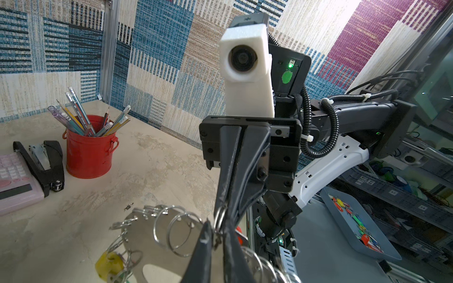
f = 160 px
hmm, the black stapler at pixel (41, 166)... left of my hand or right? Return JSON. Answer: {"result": "left"}
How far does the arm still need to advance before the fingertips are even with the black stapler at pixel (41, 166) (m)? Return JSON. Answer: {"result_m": 0.218}
